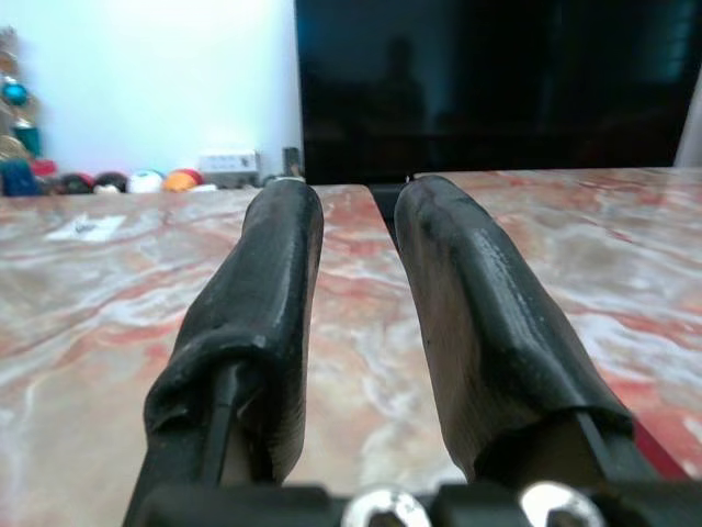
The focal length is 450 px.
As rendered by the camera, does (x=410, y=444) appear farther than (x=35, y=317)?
No

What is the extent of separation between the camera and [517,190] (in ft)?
2.774

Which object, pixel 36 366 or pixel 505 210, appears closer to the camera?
pixel 36 366

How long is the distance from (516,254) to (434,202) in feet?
0.066

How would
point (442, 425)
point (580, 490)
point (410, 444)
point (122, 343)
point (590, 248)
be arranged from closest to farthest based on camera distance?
1. point (580, 490)
2. point (442, 425)
3. point (410, 444)
4. point (122, 343)
5. point (590, 248)

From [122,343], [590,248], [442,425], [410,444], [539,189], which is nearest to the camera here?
[442,425]

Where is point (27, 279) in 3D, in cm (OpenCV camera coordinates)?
(-34.9, 2.3, 47.8)

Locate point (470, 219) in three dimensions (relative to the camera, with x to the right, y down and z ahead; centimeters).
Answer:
(2.0, -0.7, 7.5)

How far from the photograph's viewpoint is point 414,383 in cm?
32.7

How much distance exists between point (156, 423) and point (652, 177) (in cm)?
116.1

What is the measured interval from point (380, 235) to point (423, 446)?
0.380 m

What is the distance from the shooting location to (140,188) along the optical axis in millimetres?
1202

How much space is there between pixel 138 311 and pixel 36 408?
130 mm

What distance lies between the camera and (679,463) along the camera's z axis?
258 millimetres

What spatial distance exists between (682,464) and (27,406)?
0.412 metres

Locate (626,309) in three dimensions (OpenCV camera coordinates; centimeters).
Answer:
(26.9, 5.0, 43.2)

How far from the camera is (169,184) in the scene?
1.208 metres

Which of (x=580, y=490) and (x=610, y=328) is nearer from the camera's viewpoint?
(x=580, y=490)

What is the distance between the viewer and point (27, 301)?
1.420 feet

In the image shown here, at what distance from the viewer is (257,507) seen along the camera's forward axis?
0.169ft

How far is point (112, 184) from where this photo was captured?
1.216 metres

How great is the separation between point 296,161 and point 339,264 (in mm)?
692

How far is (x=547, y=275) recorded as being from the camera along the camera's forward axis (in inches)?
19.57
